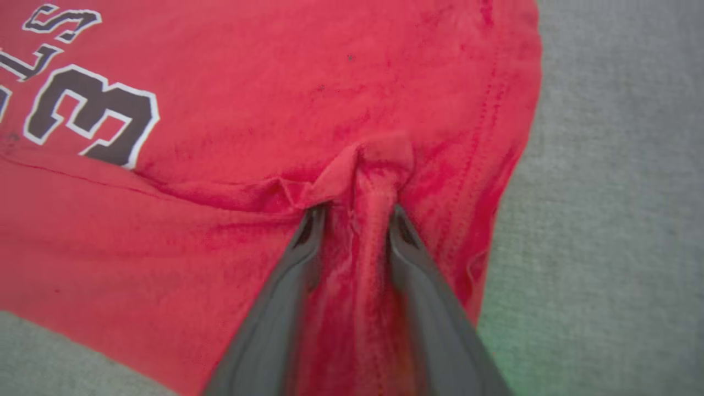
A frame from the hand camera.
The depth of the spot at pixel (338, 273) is 9 centimetres.
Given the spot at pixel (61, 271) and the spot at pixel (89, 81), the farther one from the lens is the spot at pixel (89, 81).
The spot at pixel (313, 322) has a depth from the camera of 9 centimetres.
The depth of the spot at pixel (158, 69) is 12 centimetres.
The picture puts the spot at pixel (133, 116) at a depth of 12 centimetres.
